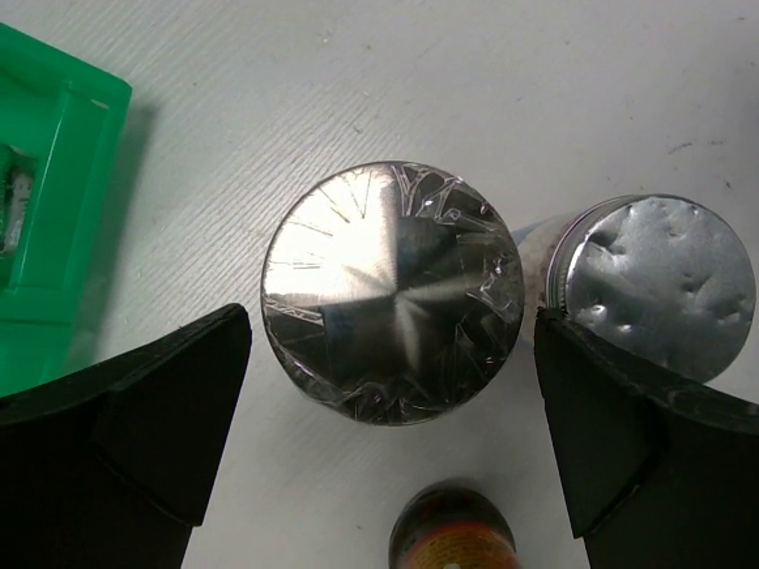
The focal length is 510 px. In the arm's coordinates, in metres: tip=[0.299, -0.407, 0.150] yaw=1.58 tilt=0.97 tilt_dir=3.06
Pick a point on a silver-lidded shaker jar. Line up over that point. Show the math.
Silver-lidded shaker jar: pixel (392, 291)
Where the gripper would land: (389, 318)
Offset right in the image ~ -0.001 m
Offset up in the image ~ 0.007 m
Image right, in the arm's axes = (cos(yaw), sin(yaw)) = (cos(1.58), sin(1.58)) = (-0.009, 1.000)
Image up, in the arm's axes = (-sin(yaw), cos(yaw)) = (-1.000, -0.009)
Move = offset right * image right + offset up * image up = -0.001 * (-0.009, 1.000) + 0.007 * (-1.000, -0.009) = (-0.007, -0.001) m
New position = tip + move = (0.299, -0.407) + (-0.007, -0.001) = (0.292, -0.408) m
Length of the move = sqrt((-0.007)**2 + (-0.001)**2) = 0.007 m
Lined up already (within 0.02 m)? 0.007 < 0.02, so yes
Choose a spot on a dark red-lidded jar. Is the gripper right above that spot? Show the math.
Dark red-lidded jar: pixel (450, 537)
Where the gripper would land: (389, 318)
Offset right in the image ~ 0.033 m
Offset up in the image ~ -0.101 m
Image right, in the arm's axes = (cos(yaw), sin(yaw)) = (cos(1.58), sin(1.58)) = (-0.009, 1.000)
Image up, in the arm's axes = (-sin(yaw), cos(yaw)) = (-1.000, -0.009)
Move = offset right * image right + offset up * image up = 0.033 * (-0.009, 1.000) + (-0.101) * (-1.000, -0.009) = (0.101, 0.034) m
New position = tip + move = (0.299, -0.407) + (0.101, 0.034) = (0.400, -0.373) m
Length of the move = sqrt(0.101**2 + 0.034**2) = 0.107 m
Lined up (within 0.02 m)? 0.107 >= 0.02, so no
